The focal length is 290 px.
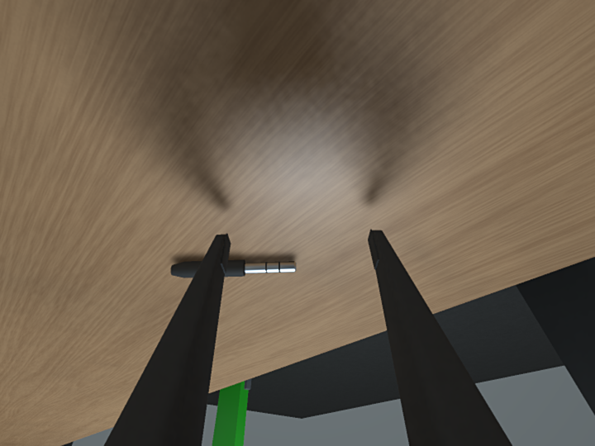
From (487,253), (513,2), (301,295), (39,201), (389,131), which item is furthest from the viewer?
(301,295)

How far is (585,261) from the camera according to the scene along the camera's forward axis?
4.522 feet

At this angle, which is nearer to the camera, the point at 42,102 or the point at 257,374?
the point at 42,102

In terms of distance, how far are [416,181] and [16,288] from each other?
0.827 ft

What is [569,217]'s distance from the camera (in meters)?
0.146

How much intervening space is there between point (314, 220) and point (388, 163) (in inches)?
1.78

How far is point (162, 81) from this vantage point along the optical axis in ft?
0.309

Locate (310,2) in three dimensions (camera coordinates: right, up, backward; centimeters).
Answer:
(0.4, 6.1, -7.9)

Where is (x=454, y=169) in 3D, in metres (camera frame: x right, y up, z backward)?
(0.067, 0.023, -0.123)

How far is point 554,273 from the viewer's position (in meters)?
1.441

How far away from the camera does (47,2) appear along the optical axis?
0.257ft

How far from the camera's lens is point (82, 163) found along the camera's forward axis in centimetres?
11.7

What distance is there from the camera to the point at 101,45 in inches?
3.39

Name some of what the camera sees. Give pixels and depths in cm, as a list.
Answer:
- plug (235, 268): 16.1 cm

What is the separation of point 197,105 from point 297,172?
0.151 ft

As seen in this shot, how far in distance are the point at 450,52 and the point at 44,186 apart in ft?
0.548

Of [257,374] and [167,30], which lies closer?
[167,30]

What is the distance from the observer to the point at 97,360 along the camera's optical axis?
0.959 feet
